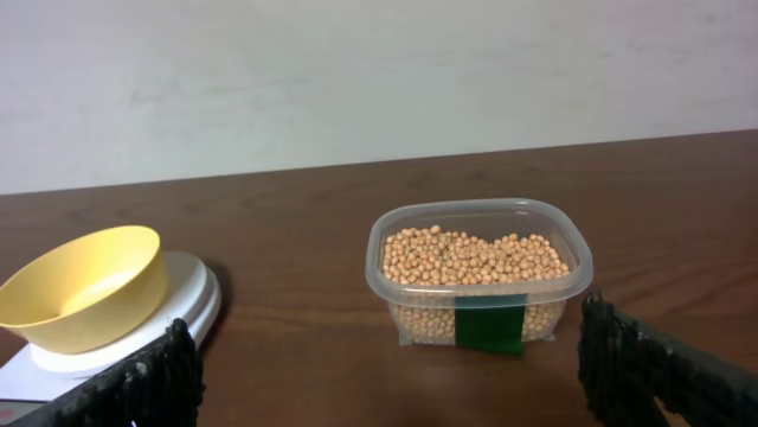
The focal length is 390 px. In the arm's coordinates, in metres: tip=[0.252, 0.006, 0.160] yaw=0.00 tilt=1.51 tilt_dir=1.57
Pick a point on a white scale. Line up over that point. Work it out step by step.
White scale: pixel (40, 374)
Spot straight below the gripper: below the image
Error right in the image ≈ -0.275 m
Error up in the image ≈ 0.131 m
Image right, in the arm's axes = (cos(yaw), sin(yaw)) = (cos(0.00), sin(0.00)) = (1.000, 0.000)
Image up, in the arm's axes = (-sin(yaw), cos(yaw)) = (0.000, 1.000)
Move = error right × image right + error up × image up = -0.275 × (1.000, 0.000) + 0.131 × (0.000, 1.000) = (-0.275, 0.131) m
Target = tip + move = (0.252, 0.006) + (-0.275, 0.131) = (-0.023, 0.137) m
Distance to move = √((-0.275)² + 0.131²) = 0.305 m
Already lined up (within 0.02 m)? 0.305 ≥ 0.02, so no
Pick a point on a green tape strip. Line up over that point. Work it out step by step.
Green tape strip: pixel (488, 326)
Spot straight below the gripper: below the image
Error right in the image ≈ 0.067 m
Error up in the image ≈ 0.134 m
Image right, in the arm's axes = (cos(yaw), sin(yaw)) = (cos(0.00), sin(0.00)) = (1.000, 0.000)
Image up, in the arm's axes = (-sin(yaw), cos(yaw)) = (0.000, 1.000)
Move = error right × image right + error up × image up = 0.067 × (1.000, 0.000) + 0.134 × (0.000, 1.000) = (0.067, 0.134) m
Target = tip + move = (0.252, 0.006) + (0.067, 0.134) = (0.319, 0.140) m
Distance to move = √(0.067² + 0.134²) = 0.150 m
Already lined up (within 0.02 m)? 0.150 ≥ 0.02, so no
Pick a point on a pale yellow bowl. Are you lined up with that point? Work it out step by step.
Pale yellow bowl: pixel (109, 272)
Spot straight below the gripper: below the image
Error right in the image ≈ -0.256 m
Error up in the image ≈ 0.212 m
Image right, in the arm's axes = (cos(yaw), sin(yaw)) = (cos(0.00), sin(0.00)) = (1.000, 0.000)
Image up, in the arm's axes = (-sin(yaw), cos(yaw)) = (0.000, 1.000)
Move = error right × image right + error up × image up = -0.256 × (1.000, 0.000) + 0.212 × (0.000, 1.000) = (-0.256, 0.212) m
Target = tip + move = (0.252, 0.006) + (-0.256, 0.212) = (-0.004, 0.218) m
Distance to move = √((-0.256)² + 0.212²) = 0.332 m
Lined up (within 0.02 m)? 0.332 ≥ 0.02, so no
